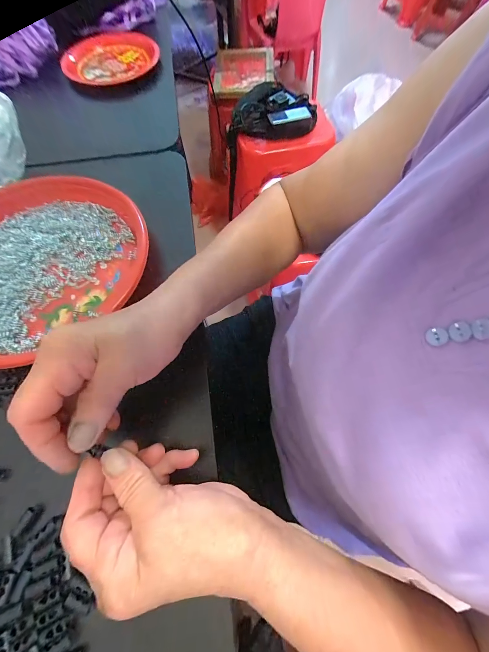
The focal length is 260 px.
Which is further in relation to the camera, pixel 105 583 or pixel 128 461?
pixel 128 461

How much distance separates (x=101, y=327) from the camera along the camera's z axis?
0.524 ft

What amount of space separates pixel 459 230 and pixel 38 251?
1.277 feet

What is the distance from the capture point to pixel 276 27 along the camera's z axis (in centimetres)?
149.3

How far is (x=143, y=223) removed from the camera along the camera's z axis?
0.295 metres

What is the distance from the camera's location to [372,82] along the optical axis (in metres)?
1.137

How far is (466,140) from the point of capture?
0.139 meters

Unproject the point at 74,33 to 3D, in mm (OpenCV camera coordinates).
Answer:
(-317, -545, 482)

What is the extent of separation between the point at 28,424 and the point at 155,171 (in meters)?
0.379

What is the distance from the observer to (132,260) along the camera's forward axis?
11.85 inches

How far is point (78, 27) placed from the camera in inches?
18.31

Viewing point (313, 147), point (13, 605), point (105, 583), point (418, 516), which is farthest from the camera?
point (313, 147)

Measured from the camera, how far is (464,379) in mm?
153

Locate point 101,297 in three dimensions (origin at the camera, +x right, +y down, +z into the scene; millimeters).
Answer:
(-157, -31, 285)

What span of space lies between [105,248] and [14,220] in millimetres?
125

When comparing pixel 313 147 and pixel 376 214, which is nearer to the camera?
pixel 376 214

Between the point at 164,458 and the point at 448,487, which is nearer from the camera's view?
the point at 448,487

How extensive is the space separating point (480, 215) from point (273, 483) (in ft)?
1.212

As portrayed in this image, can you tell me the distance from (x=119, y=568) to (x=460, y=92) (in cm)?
32.2

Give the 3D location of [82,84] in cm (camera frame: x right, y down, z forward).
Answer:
(-27.1, -40.3, 43.2)

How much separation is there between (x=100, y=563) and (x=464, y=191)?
28.3 cm

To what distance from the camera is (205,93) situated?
1677mm

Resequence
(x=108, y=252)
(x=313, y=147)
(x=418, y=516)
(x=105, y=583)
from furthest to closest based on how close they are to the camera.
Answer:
(x=313, y=147)
(x=108, y=252)
(x=418, y=516)
(x=105, y=583)
